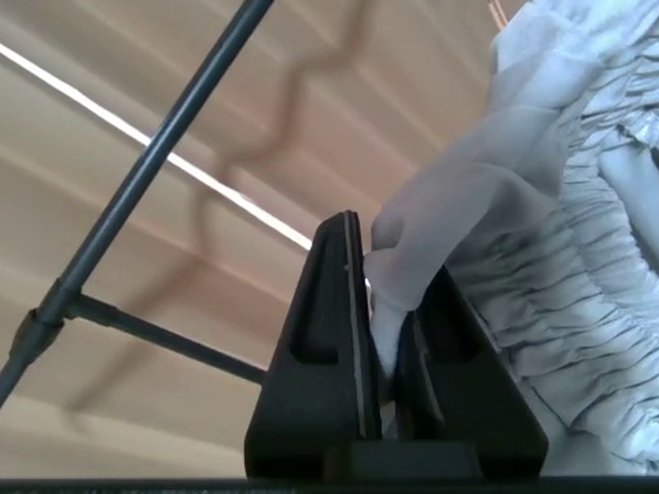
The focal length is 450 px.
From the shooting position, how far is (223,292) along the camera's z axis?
78.1 cm

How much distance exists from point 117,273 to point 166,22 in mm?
357

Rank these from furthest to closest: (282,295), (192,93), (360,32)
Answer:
(282,295) → (360,32) → (192,93)

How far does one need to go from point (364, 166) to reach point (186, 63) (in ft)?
1.076

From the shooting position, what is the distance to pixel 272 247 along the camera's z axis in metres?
0.753

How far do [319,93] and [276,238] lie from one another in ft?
0.780

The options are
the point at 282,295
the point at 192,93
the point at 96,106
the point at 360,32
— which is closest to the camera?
the point at 192,93

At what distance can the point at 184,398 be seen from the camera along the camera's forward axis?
0.785 m

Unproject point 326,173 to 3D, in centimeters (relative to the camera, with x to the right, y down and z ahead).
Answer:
(-0.8, -12.5, 76.7)

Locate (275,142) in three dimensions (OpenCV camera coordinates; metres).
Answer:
(-0.088, -0.168, 0.719)

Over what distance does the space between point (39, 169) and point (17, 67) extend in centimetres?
13.1

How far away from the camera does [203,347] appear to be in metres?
0.558

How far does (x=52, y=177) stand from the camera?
599 mm

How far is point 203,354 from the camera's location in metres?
0.558

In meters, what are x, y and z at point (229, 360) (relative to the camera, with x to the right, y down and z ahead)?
(-0.129, 0.146, 0.580)

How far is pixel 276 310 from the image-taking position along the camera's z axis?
854mm

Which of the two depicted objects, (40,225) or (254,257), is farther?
(254,257)

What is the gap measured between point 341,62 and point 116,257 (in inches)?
18.04

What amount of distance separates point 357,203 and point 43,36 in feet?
1.688

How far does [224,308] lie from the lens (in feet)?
2.565

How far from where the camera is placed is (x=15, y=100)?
527mm

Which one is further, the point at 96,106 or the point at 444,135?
the point at 444,135
